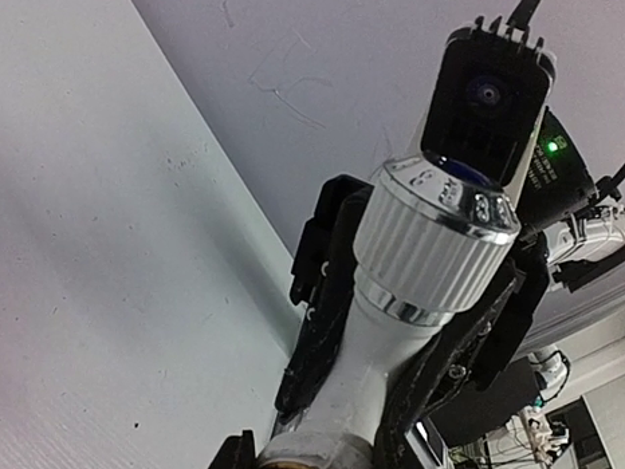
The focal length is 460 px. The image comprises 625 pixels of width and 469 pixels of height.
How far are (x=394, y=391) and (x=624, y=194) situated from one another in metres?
0.751

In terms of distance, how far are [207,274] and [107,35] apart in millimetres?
332

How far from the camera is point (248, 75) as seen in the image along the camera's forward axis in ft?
2.182

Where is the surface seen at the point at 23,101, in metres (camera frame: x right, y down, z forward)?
(-0.262, -0.118, 0.344)

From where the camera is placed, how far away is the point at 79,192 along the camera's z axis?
1.226ft

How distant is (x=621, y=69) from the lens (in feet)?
1.861

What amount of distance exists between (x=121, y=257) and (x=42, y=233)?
0.284 feet

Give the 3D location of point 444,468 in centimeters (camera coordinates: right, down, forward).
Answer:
(28.6, 51.4, 88.3)

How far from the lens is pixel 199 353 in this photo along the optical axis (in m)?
0.433

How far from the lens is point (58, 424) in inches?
10.17

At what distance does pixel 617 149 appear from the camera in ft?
2.033

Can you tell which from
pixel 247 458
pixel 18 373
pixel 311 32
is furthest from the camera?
pixel 311 32

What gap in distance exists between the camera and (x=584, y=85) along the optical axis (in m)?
0.590

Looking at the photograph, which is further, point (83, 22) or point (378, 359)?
point (83, 22)

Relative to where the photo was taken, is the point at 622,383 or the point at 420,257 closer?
the point at 420,257

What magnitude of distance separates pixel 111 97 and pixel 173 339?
0.921 ft

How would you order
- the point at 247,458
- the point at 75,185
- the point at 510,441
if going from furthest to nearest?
1. the point at 510,441
2. the point at 75,185
3. the point at 247,458

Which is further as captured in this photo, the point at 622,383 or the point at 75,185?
the point at 622,383

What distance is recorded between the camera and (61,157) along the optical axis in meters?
0.367

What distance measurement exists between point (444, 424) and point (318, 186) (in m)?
1.116

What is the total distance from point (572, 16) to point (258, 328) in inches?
24.89

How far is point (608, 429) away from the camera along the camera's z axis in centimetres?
459.7

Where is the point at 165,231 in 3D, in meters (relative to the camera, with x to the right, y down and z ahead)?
(-0.157, -0.003, 0.471)
